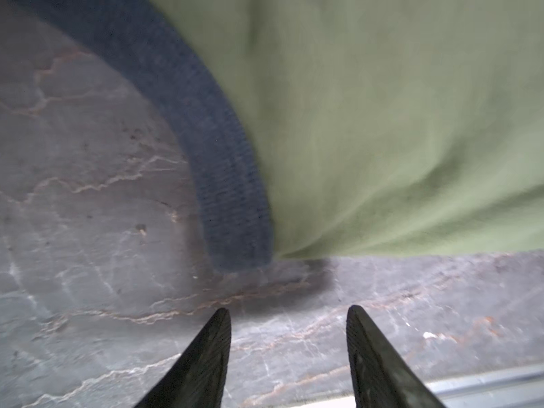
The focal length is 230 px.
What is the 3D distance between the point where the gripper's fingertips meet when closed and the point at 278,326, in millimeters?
20

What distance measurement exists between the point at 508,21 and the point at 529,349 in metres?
0.19

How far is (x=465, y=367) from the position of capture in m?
0.14

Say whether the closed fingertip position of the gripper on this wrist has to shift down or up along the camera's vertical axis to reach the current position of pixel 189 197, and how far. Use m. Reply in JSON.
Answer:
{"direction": "up", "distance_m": 0.051}

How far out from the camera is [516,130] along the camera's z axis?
7.9cm

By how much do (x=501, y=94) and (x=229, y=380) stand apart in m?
0.17

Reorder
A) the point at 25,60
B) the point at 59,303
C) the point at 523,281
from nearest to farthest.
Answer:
the point at 25,60
the point at 59,303
the point at 523,281

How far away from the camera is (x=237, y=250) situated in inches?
3.74

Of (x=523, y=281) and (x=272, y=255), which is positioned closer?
(x=272, y=255)

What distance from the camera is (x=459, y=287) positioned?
118 mm

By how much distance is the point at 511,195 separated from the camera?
91mm

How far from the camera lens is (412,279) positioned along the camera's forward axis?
0.11 m

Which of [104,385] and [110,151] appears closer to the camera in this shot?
[110,151]

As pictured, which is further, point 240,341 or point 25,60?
point 240,341

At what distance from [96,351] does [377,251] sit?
5.15 inches

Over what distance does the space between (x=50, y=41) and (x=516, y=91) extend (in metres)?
0.15

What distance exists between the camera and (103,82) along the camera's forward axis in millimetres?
75

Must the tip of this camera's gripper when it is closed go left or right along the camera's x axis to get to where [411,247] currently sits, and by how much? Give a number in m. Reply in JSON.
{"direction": "right", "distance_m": 0.059}

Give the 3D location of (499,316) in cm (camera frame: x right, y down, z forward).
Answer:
(13.7, 6.3, 12.9)

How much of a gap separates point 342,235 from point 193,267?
0.209 ft

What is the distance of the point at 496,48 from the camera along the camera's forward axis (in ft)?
0.24

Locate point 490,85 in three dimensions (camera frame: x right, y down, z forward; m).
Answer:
(0.079, -0.040, 0.075)

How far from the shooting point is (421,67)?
73mm

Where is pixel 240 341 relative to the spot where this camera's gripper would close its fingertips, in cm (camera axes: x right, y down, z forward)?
(-2.1, 1.4, 1.9)

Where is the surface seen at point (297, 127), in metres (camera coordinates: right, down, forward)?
(0.009, -0.025, 0.079)

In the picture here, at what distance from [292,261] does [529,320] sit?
0.16 m

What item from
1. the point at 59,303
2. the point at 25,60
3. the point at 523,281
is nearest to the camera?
the point at 25,60
